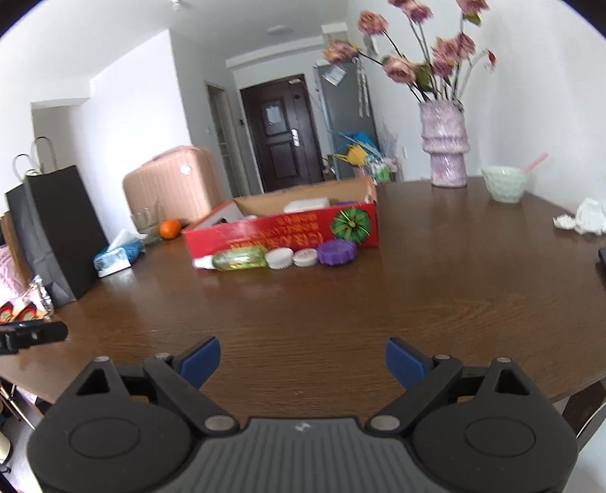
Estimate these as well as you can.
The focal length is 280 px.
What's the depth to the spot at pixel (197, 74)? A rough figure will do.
2730 mm
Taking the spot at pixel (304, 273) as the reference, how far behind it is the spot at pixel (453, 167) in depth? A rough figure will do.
253 mm
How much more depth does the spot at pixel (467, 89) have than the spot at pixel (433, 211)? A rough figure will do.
191 mm
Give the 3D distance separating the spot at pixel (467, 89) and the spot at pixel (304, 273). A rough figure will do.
910 mm
